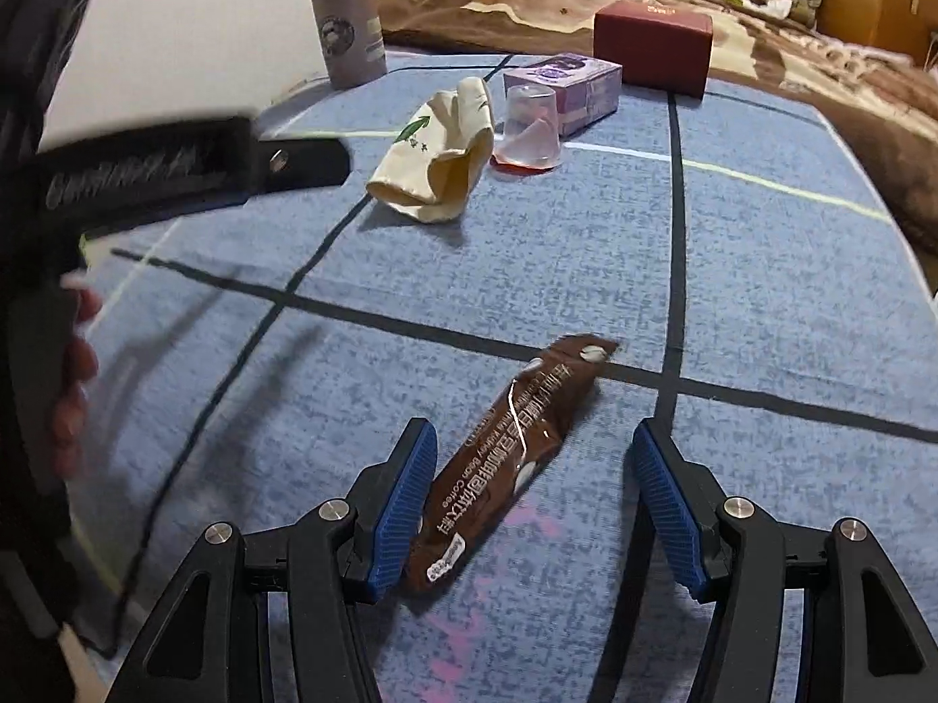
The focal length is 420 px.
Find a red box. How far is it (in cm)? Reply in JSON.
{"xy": [661, 47], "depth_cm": 27.0}
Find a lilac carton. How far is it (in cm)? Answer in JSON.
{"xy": [586, 83], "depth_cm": 22.5}
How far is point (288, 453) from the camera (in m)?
0.117
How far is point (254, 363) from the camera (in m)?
0.140
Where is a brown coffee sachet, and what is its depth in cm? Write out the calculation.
Pixel: (492, 467)
Edge pixels: (471, 432), (531, 478)
Apparent size = √((531 - 471)² + (478 - 432)²) = 76 px
Real size ≈ 2.1 cm
Distance = focal length × real size / apparent size = 420 × 2.1 / 76 = 11.6 cm
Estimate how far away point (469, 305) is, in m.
0.156
